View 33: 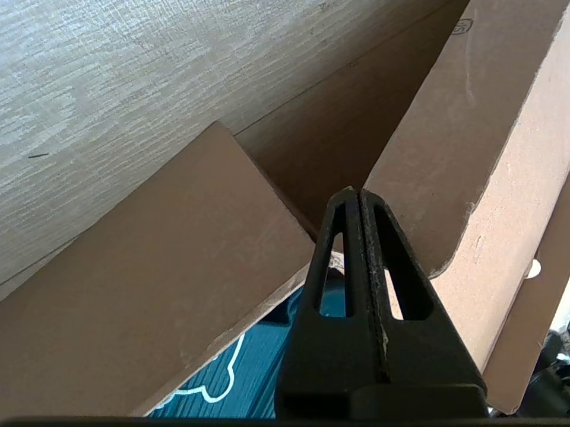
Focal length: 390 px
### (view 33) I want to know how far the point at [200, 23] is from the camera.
The point at [200, 23] appears at a camera distance of 193 millimetres.

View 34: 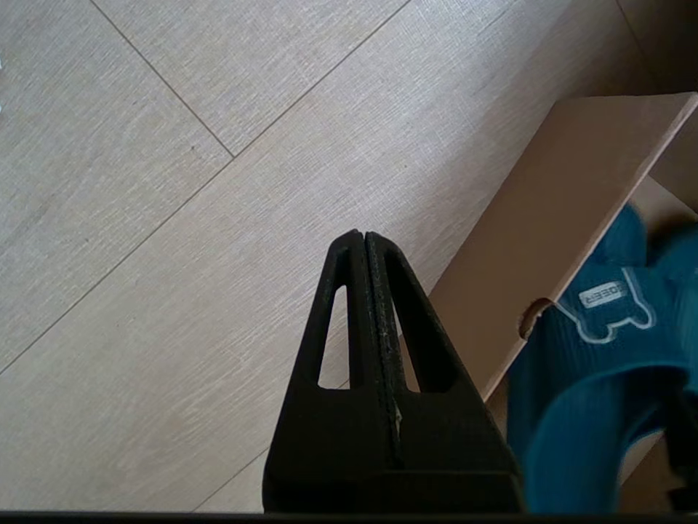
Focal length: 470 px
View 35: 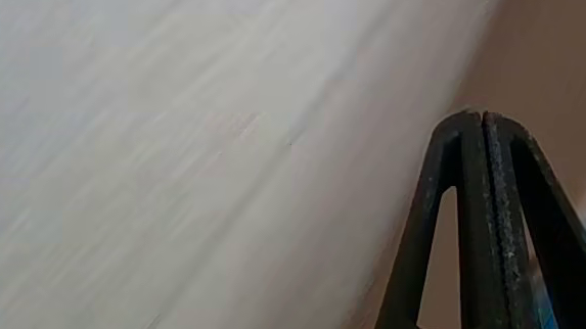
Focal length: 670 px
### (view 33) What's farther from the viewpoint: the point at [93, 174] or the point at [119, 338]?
As for the point at [93, 174] and the point at [119, 338], the farther away is the point at [93, 174].

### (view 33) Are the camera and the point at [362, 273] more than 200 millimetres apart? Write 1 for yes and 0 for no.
0

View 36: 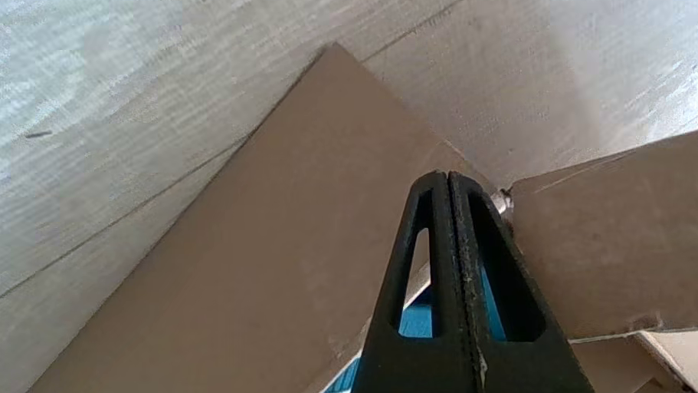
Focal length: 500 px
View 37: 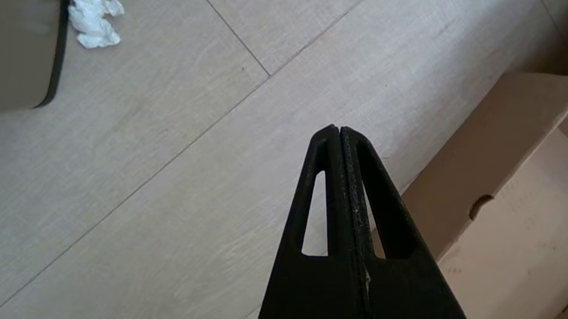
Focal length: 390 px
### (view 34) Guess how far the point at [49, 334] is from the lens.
By my estimate, the point at [49, 334] is 378 millimetres from the camera.

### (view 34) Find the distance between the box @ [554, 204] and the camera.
The box @ [554, 204] lies at roughly 351 millimetres from the camera.

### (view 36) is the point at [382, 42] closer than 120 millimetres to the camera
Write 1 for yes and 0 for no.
0

